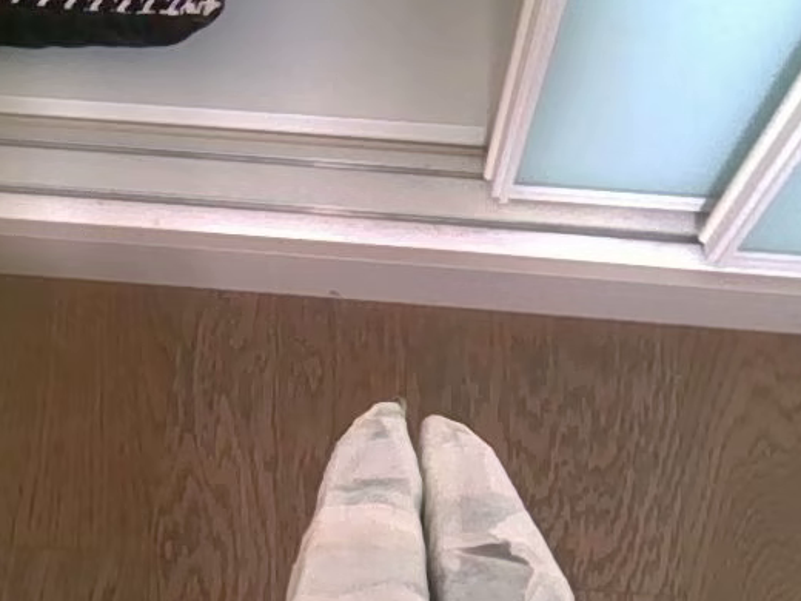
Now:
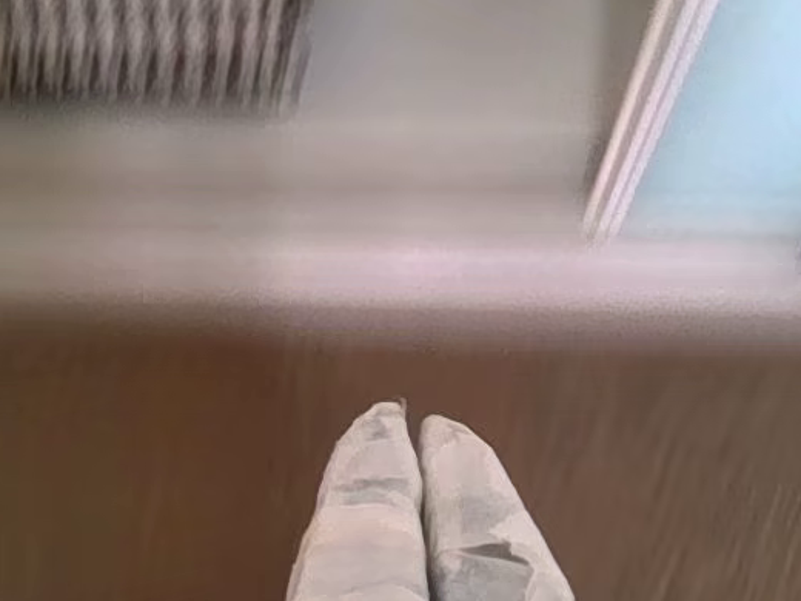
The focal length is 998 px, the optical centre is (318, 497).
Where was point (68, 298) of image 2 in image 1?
out of view
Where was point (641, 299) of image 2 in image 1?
[531, 266]
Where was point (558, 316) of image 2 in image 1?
[453, 284]
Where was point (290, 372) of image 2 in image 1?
[189, 332]
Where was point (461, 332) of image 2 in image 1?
[360, 303]
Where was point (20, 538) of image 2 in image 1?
out of view
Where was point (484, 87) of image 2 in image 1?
[390, 72]
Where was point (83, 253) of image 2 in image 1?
out of view
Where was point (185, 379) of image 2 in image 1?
[83, 333]
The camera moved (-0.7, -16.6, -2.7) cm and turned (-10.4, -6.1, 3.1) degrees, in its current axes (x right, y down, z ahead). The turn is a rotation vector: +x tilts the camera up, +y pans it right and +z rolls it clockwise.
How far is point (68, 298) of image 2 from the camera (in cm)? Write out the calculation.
In image 1: out of view, so can't triangulate
Depth ≈ 74.0 cm
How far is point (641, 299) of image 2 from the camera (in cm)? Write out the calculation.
In image 1: (531, 266)
Lens distortion: small
Without the rotation = (531, 266) rotated by (10.4, 6.1, -3.1) degrees = (644, 38)
Shift in y = 38 - 299 = -261 px
Pixels from centre = 38 - 497 = -459 px
Depth = (focal length * move down - pixels from centre * move ahead) / shift = (998 * (-16.6) - (-459) * (-2.7)) / (-261) = (-16566.8 - 1239.3) / (-261) = -17806.1 / (-261) = 68.2 cm
